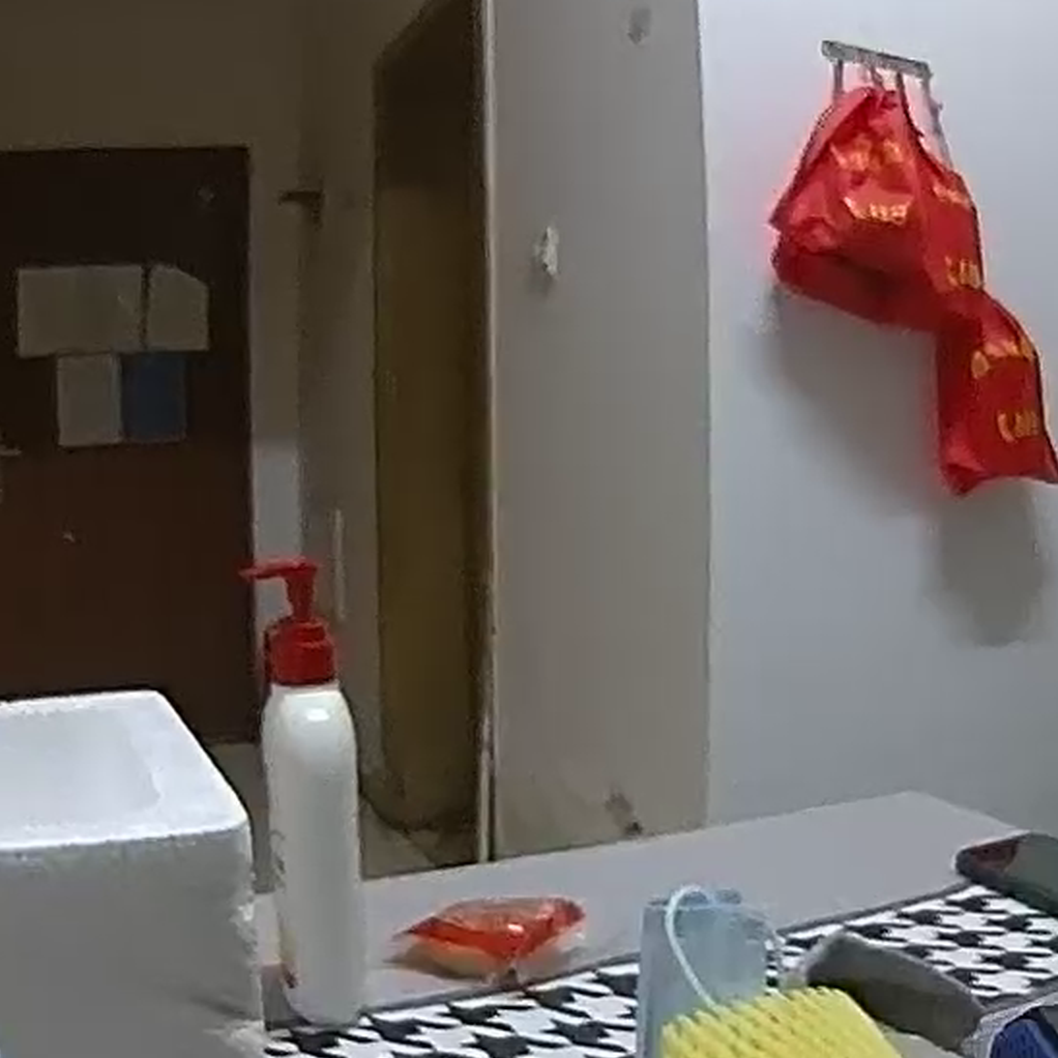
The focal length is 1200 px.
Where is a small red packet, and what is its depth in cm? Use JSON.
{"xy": [494, 933], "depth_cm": 55.0}
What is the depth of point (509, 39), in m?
2.061
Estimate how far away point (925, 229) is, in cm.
147.0
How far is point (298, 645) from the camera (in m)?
0.496
